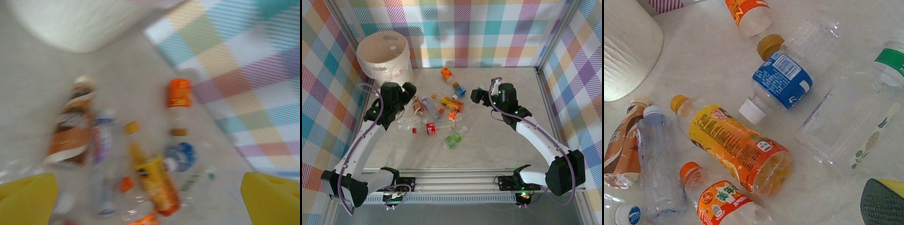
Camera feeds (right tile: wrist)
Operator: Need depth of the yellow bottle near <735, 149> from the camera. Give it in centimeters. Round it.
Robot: Around 31 cm.
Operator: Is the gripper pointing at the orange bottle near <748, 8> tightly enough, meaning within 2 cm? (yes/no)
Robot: No.
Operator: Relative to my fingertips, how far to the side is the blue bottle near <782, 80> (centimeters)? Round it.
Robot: 7 cm right.
